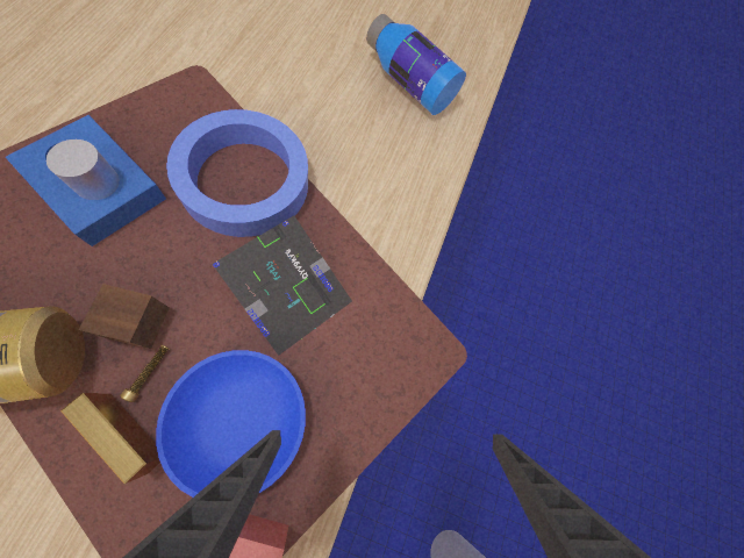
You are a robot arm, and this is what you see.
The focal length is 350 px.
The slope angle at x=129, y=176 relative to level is 0°.
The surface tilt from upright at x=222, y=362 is 37°.
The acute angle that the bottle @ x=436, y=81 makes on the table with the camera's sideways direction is 46°.
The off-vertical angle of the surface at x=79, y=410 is 90°.
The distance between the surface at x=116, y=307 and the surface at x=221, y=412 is 9.4 cm.
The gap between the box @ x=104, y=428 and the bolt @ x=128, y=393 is 0.4 cm.
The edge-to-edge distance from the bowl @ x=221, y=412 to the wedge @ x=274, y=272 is 1.5 cm.
